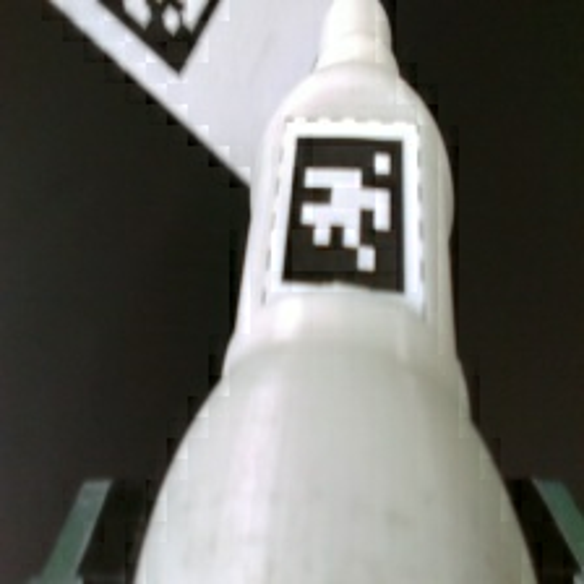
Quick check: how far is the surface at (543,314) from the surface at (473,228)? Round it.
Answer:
3 cm
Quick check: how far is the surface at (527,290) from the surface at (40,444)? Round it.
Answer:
17 cm
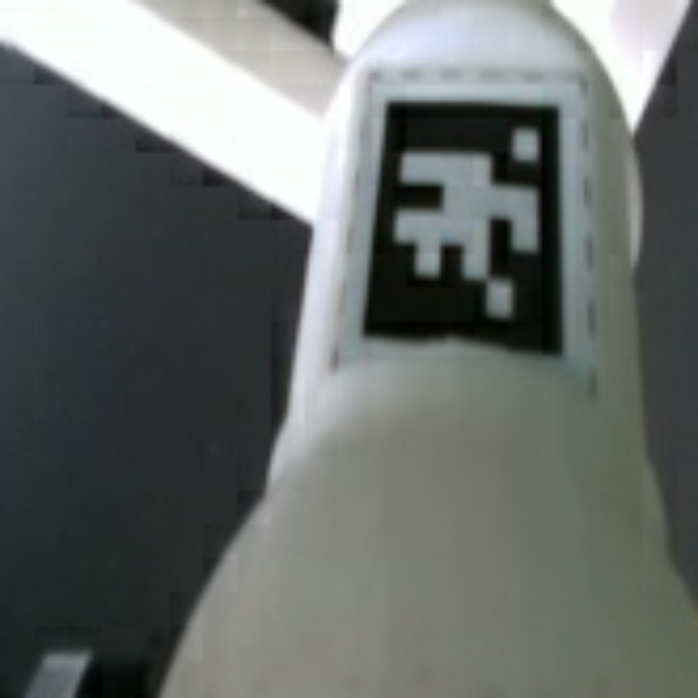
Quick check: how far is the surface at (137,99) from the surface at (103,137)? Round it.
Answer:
4 cm
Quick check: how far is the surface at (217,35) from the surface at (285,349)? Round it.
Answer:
9 cm
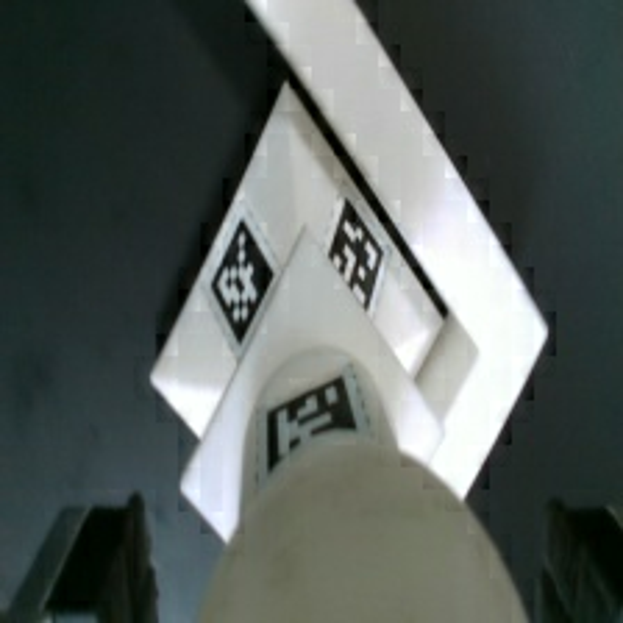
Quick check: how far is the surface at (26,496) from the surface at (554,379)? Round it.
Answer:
24 cm
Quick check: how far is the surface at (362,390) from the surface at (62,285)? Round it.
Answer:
13 cm
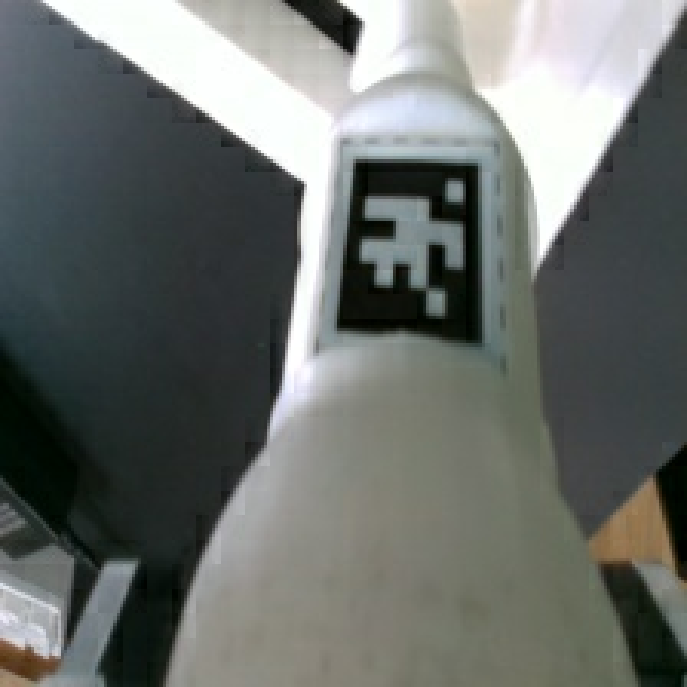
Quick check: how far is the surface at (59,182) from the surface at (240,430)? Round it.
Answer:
13 cm
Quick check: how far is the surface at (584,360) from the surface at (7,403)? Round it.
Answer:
35 cm
